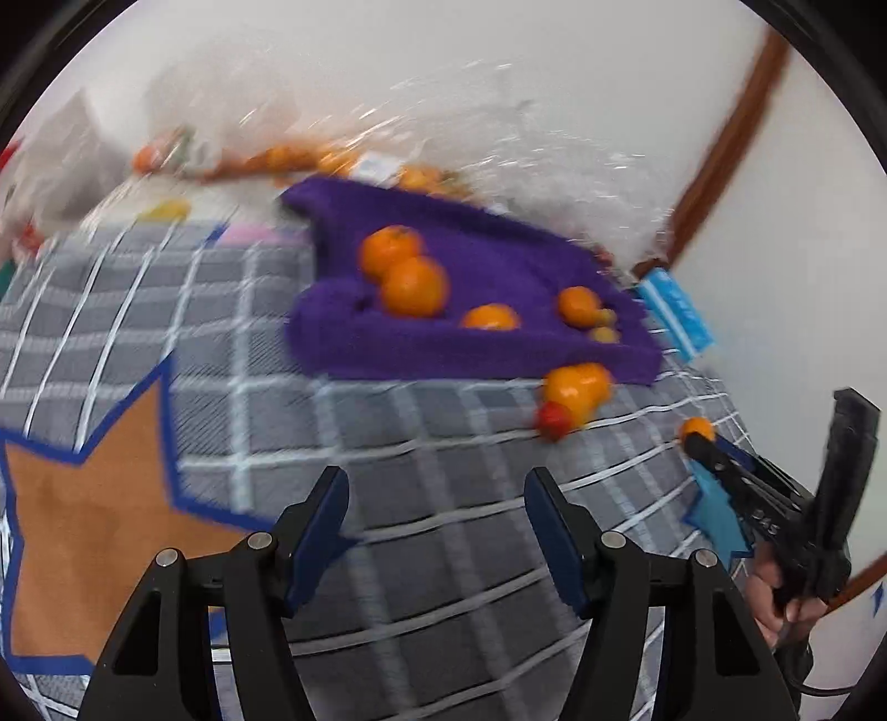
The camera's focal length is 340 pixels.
Take the purple towel at [494, 259] as the reference point: in the frame, is the red fruit at [552, 416] up or down from it?
down
Relative to where the red fruit at [552, 416] is, is the purple towel at [494, 259] farther from the lens or closer to it?
farther
Is the red fruit at [552, 416] thinner than 0.01 meters across?
no
